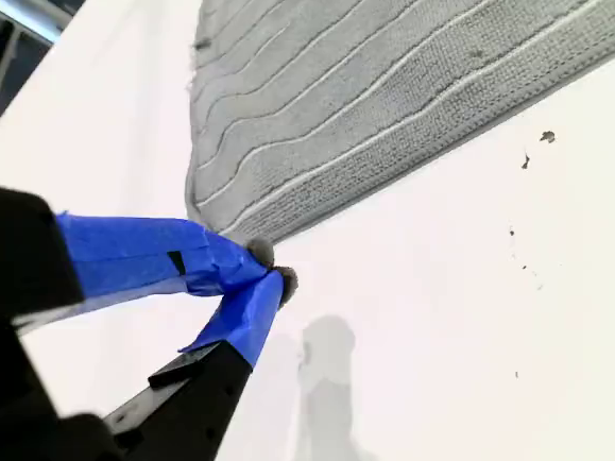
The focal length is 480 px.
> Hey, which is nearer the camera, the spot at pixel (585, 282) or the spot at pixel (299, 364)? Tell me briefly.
The spot at pixel (585, 282) is the nearer one.
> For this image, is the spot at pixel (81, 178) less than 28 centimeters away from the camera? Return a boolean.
false
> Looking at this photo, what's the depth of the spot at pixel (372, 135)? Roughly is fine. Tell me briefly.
18 centimeters.
